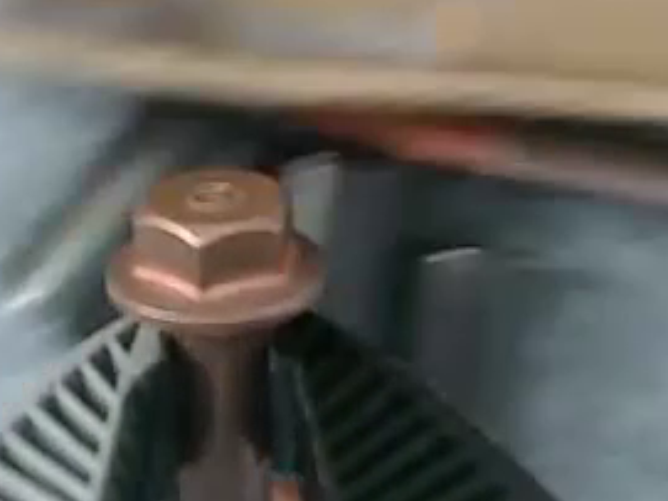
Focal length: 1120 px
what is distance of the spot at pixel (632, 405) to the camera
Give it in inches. 6.5 in
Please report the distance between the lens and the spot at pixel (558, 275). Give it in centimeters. 16.1 cm
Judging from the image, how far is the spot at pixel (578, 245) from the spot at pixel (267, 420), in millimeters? 59 mm
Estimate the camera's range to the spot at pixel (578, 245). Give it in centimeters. 16.0 cm
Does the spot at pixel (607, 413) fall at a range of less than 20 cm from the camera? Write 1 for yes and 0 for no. 1
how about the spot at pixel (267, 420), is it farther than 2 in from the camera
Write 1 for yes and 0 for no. 1
